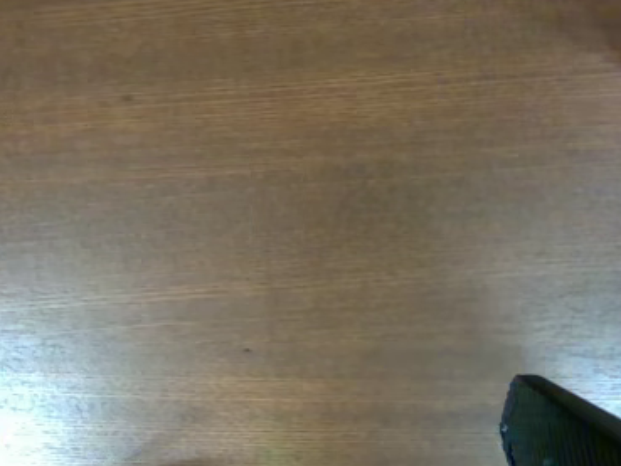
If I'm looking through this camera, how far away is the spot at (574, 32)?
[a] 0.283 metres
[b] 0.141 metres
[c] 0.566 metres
[a]
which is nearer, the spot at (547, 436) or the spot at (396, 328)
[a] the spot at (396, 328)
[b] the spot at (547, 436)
[b]
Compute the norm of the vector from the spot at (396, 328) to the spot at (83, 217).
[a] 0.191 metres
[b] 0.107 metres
[a]
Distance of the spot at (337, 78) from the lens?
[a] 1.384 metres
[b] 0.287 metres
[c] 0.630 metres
[b]
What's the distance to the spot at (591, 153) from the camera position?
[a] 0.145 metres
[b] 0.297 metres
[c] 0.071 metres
[b]
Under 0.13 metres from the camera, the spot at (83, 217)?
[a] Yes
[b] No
[b]
